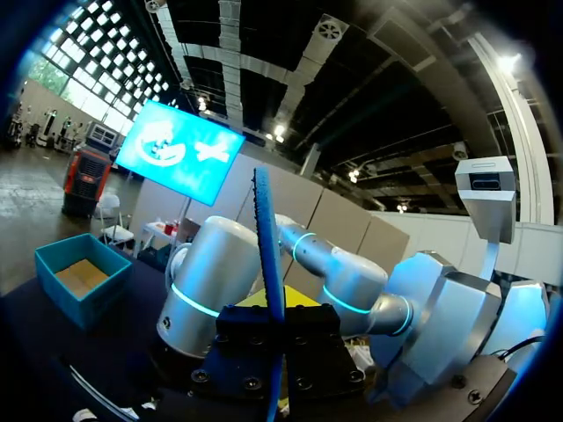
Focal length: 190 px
How much distance separates the camera from the spot at pixel (242, 115)? 6.52 m.
Estimate the camera's range to the spot at pixel (232, 187). 2.19 m.
The spot at pixel (430, 147) is it farther from camera than the spot at pixel (355, 170)? Return a boolean. False
How far is it from the spot at pixel (232, 187) over to the spot at pixel (430, 147)? 5.40 m.
Find which of the spot at pixel (376, 190) and the spot at pixel (383, 332) lies farther from the camera. The spot at pixel (376, 190).
distance from camera to the spot at pixel (396, 192)? 6.33 m.
Say how far the spot at pixel (242, 115) is from the spot at pixel (355, 170). 5.07 m.
Distance, the spot at pixel (383, 332) to the spot at pixel (396, 192)? 7.48 m.
